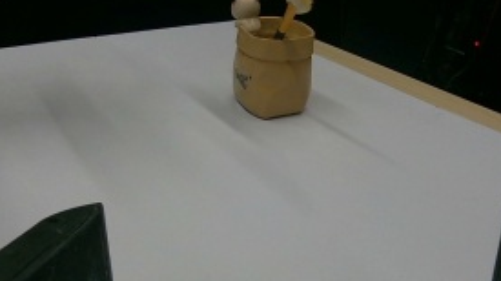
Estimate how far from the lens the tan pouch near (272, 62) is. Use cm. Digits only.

35.0

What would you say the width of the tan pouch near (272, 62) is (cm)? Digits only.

7.3

